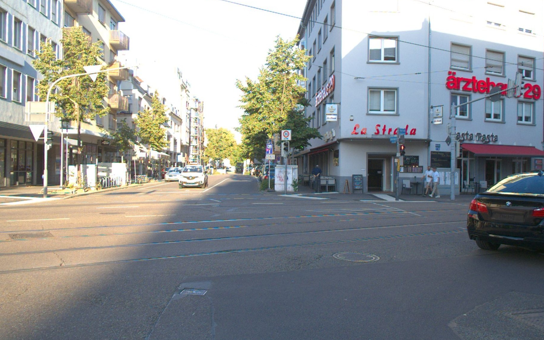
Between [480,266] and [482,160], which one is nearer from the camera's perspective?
[480,266]

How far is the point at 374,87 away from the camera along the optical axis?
3012 centimetres

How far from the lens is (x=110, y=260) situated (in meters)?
7.67

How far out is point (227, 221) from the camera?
13435 mm

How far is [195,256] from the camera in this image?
809 cm

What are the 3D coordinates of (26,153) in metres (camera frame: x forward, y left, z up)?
(30.91, 15.54, 1.02)

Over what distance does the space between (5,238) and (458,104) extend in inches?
1129

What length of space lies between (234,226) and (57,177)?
91.1 feet

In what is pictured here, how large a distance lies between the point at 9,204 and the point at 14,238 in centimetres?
1108

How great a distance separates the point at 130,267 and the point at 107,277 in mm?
842

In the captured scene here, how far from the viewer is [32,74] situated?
103 feet

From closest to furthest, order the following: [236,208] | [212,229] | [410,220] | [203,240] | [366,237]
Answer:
1. [203,240]
2. [366,237]
3. [212,229]
4. [410,220]
5. [236,208]

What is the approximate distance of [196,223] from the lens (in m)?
12.9

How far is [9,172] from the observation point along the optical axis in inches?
1126

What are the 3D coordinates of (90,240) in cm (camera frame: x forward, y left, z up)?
(960, 357, -131)

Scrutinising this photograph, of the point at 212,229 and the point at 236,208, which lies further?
the point at 236,208

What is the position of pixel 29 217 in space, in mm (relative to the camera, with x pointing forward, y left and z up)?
(14133, 7022, -1314)

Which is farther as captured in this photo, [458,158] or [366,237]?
[458,158]

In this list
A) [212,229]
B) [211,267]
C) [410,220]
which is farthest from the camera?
[410,220]

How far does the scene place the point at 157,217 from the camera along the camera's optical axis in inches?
564

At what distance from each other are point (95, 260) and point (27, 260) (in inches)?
39.6

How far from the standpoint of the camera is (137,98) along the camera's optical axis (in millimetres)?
60572

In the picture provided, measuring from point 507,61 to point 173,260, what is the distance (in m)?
32.8
